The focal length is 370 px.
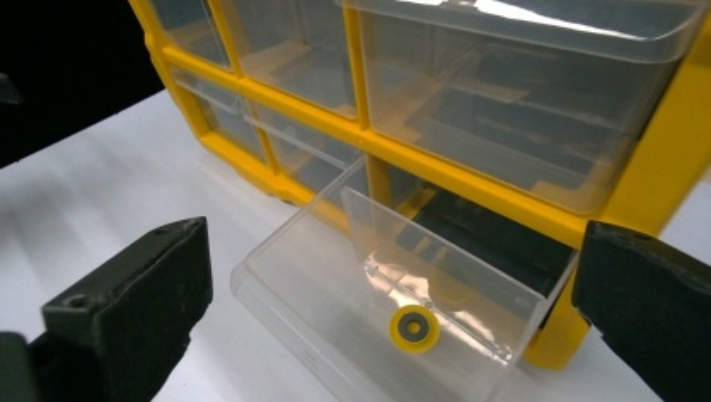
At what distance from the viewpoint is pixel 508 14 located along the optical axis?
0.11 metres

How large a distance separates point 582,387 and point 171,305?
9.09 inches

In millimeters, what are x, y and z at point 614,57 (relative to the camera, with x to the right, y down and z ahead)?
(67, -37, 95)

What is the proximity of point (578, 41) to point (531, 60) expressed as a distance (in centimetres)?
2.3

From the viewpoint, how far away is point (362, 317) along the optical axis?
0.25 metres

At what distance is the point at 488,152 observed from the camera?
0.16 meters

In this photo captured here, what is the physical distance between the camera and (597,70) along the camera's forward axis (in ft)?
0.36

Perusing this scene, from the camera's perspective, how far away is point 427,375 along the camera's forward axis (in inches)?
8.81

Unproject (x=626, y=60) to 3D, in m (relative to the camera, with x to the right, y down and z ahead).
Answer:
(0.069, -0.036, 0.093)

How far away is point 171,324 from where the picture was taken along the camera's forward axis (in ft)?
0.24

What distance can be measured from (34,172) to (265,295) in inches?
17.70

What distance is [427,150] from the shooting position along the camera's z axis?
7.15 inches

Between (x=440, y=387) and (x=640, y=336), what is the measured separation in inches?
6.64

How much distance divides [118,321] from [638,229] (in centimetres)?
14.9

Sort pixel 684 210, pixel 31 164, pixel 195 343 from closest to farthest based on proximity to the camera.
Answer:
pixel 195 343 → pixel 684 210 → pixel 31 164

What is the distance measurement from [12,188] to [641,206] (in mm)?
574

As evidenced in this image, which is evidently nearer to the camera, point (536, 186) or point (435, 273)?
point (536, 186)

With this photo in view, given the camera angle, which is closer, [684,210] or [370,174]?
[370,174]

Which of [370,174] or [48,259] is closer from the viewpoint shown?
[370,174]

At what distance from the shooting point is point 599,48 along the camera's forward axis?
0.313 ft

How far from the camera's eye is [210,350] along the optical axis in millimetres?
254

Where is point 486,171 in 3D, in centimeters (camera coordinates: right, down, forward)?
(5.8, -1.3, 16.4)

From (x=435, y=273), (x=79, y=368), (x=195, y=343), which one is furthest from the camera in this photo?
(x=195, y=343)
